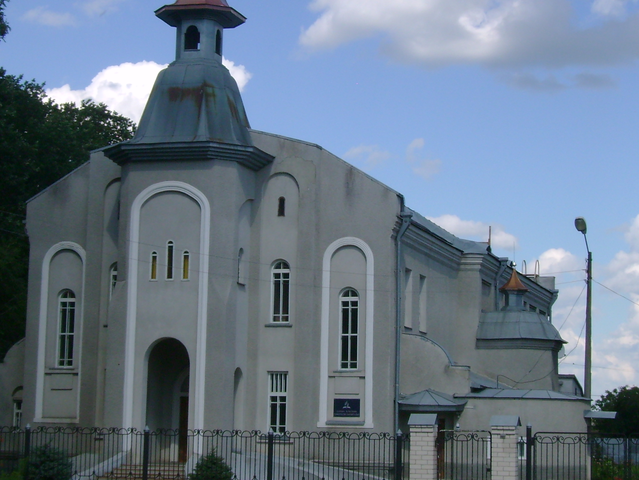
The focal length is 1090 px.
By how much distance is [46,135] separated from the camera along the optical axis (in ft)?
150

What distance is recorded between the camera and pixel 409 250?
32141 mm

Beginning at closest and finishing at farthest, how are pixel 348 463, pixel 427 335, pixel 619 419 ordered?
pixel 348 463, pixel 427 335, pixel 619 419

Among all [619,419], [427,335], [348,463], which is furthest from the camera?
[619,419]

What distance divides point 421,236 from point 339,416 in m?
6.19

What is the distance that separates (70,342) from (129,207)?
16.3 feet

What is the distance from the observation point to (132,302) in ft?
95.1

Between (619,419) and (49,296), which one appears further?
(619,419)

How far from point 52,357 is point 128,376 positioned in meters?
4.17

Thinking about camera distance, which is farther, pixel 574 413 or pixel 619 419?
pixel 619 419

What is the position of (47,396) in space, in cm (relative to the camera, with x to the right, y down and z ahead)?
(-778, 448, 3158)

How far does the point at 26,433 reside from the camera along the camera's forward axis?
83.3ft

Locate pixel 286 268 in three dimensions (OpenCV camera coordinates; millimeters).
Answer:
(-919, 792, 30656)

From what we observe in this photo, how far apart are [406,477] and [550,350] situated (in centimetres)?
1074

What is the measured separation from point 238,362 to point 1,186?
17694 millimetres

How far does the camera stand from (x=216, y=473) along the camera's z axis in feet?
80.8

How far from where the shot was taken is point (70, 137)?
154ft

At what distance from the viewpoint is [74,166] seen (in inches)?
1820

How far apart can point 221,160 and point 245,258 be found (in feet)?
9.32

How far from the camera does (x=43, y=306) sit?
32.1 meters

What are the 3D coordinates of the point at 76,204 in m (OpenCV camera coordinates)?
(-7.18, -1.06, 32.38)

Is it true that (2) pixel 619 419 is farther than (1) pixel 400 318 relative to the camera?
Yes

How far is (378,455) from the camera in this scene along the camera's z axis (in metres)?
29.2
